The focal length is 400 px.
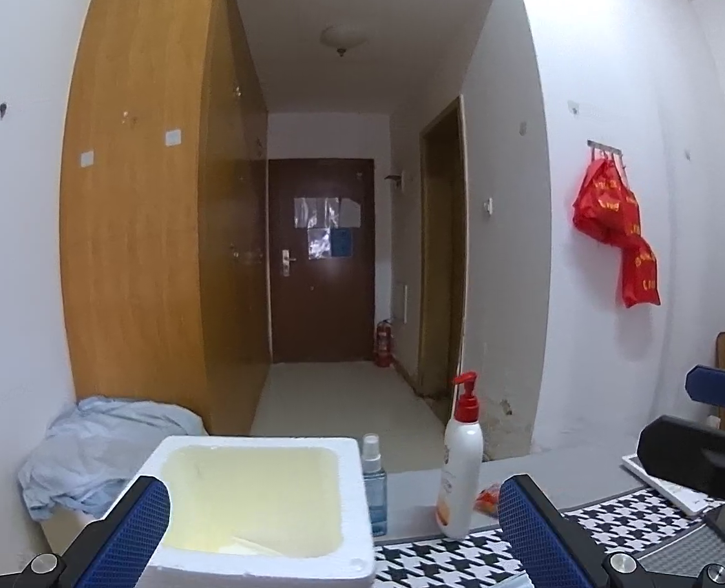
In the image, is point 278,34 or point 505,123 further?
point 278,34

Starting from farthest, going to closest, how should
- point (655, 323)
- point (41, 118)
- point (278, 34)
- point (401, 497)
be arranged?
point (278, 34), point (655, 323), point (41, 118), point (401, 497)

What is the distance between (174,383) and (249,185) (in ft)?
5.49

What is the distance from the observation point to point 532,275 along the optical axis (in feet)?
4.94

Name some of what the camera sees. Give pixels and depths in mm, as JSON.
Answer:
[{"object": "foam box", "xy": [257, 559], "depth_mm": 174}]

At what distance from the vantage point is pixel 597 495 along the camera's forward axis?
460 mm

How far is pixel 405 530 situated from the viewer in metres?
0.42

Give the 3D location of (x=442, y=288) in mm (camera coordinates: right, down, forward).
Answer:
(592, -47, 2905)

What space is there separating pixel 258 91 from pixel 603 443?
319.8 cm

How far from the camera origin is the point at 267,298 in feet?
12.52

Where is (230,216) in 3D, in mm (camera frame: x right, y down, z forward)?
(-658, -410, 1923)

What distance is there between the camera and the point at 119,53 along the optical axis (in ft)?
3.82

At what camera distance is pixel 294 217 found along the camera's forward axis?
12.475 ft

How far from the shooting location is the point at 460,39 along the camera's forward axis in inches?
78.72

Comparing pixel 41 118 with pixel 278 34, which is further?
pixel 278 34

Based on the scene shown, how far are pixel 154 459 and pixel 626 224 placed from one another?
1.61m

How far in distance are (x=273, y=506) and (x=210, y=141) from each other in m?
1.49

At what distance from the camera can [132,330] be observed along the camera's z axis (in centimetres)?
128.5
